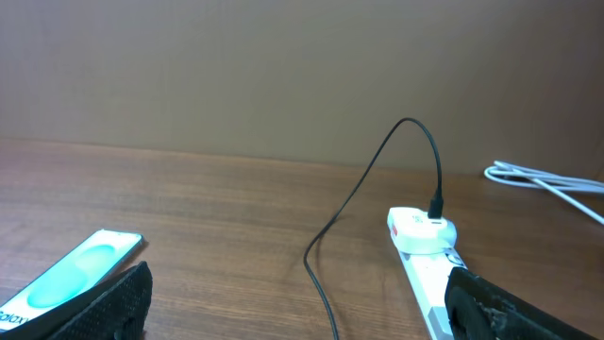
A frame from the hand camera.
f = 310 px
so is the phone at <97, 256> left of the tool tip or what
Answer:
yep
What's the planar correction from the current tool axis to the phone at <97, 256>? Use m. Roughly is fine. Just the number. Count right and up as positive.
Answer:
(-0.24, -0.17)
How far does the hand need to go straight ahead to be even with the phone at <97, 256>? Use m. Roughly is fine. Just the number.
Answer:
0.21
